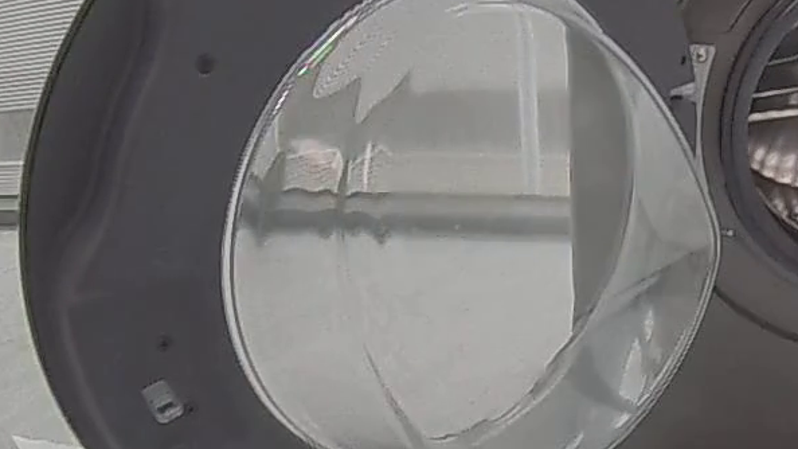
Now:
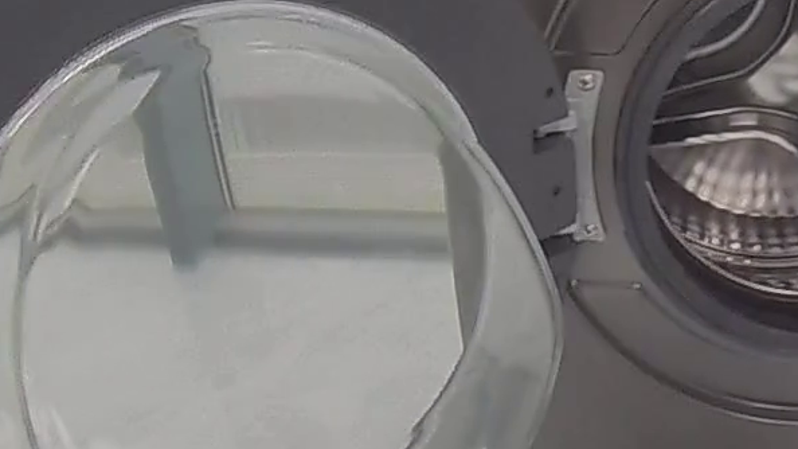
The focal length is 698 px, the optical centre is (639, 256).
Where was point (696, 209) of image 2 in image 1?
[761, 179]
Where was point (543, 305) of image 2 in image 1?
[706, 233]
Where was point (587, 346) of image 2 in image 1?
hidden
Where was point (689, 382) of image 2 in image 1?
[772, 320]
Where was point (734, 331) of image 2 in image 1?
out of view
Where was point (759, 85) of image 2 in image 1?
out of view
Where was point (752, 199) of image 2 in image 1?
out of view
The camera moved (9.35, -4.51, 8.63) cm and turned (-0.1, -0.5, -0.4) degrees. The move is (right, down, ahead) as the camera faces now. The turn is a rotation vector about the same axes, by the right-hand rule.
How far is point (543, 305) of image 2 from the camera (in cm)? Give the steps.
In image 1: (706, 233)
Lens distortion: small
Without the rotation = (706, 233) rotated by (0.1, 0.5, 0.4) degrees = (712, 232)
Disparity in x = 712 - 543 = 169 px
Pixels from centre = 712 - 639 = 73 px
Depth = (focal length * move right - pixels from centre * move ahead) / disparity = (698 * 9.35 - 73 * 8.63) / 169 = (6526.3 - 629.99) / 169 = 5896.31 / 169 = 34.9 cm
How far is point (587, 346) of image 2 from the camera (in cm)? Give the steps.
In image 1: hidden, so can't triangulate
Depth by eye ~ 58.3 cm
